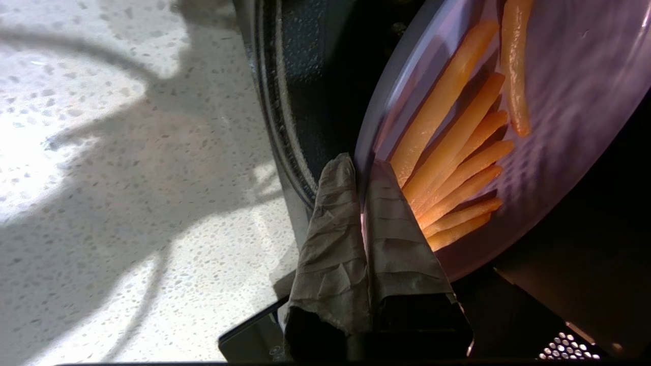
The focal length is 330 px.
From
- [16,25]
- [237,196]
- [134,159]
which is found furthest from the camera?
[237,196]

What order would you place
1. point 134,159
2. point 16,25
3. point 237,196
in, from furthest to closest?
point 237,196, point 134,159, point 16,25

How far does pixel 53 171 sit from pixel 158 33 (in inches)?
3.15

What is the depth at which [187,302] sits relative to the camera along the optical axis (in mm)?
251

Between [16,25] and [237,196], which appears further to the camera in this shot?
[237,196]

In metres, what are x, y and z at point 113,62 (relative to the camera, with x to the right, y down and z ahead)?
(-0.092, -0.054, 0.141)

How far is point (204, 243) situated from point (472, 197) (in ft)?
0.588

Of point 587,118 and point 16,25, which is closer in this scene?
point 16,25

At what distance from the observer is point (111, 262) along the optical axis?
0.194m

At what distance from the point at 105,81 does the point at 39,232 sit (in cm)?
8.5

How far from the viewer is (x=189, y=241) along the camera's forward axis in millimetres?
219

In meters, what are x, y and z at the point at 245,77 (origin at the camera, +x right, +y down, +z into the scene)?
(-0.044, -0.060, 0.178)

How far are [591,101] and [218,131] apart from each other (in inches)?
8.84

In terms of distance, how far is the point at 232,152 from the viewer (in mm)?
200

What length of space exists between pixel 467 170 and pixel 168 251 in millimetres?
191

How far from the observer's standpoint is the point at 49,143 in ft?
0.472

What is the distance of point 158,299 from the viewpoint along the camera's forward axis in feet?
0.761

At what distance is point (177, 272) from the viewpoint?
0.228m

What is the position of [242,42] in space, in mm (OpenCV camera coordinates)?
(-43, -74, 167)

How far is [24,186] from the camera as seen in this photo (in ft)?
0.484

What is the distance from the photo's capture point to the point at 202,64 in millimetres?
162

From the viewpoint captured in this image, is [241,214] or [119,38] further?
[241,214]

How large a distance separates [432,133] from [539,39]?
0.270ft
